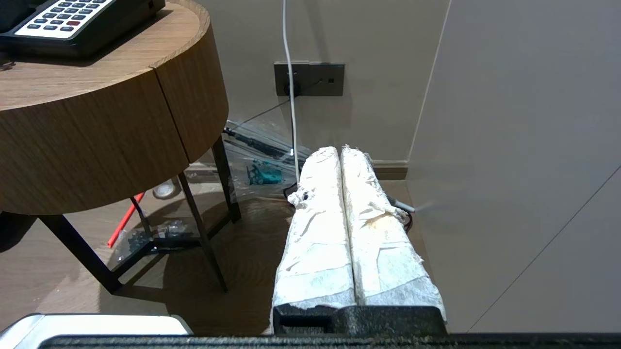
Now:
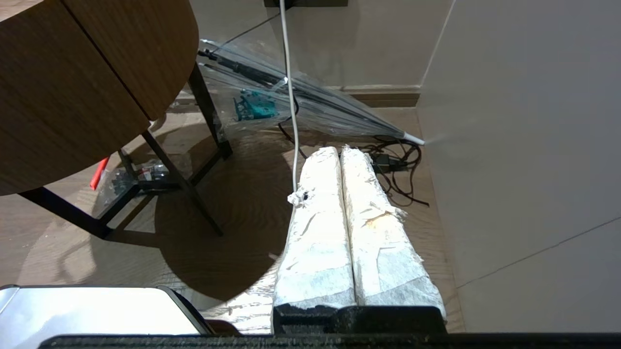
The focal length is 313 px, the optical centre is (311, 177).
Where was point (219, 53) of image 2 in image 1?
[237, 131]
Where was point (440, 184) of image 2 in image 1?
[431, 244]
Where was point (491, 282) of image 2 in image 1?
[483, 327]
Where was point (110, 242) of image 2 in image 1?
[118, 296]
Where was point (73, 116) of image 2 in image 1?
[140, 150]
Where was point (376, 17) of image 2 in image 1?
[366, 104]
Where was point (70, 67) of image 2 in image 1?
[148, 114]
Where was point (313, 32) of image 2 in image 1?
[315, 115]
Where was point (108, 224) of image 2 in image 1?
[119, 279]
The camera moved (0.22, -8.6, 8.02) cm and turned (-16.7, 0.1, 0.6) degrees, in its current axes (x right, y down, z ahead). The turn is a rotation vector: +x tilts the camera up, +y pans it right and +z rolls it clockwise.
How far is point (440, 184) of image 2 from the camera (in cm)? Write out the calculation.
In image 1: (431, 244)
Lens distortion: small
With the camera's turn undone = (431, 244) rotated by (16.7, -0.1, -0.6) degrees = (428, 150)
Shift in y = 150 − 184 = -34 px
Pixels from centre = 150 − 177 = -27 px
Depth = (focal length × move down − pixels from centre × move ahead) ÷ shift = (313 × (-8.6) − (-27) × 8.02) ÷ (-34) = (-2691.8 − (-216.54)) ÷ (-34) = -2475.26 ÷ (-34) = 72.8 cm
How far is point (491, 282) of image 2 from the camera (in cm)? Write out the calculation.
In image 1: (483, 327)
Lens distortion: small
With the camera's turn undone = (483, 327) rotated by (16.7, -0.1, -0.6) degrees = (468, 224)
Shift in y = 224 − 282 = -58 px
Pixels from centre = 224 − 177 = 47 px
Depth = (focal length × move down − pixels from centre × move ahead) ÷ shift = (313 × (-8.6) − 47 × 8.02) ÷ (-58) = (-2691.8 − 376.94) ÷ (-58) = -3068.74 ÷ (-58) = 52.9 cm
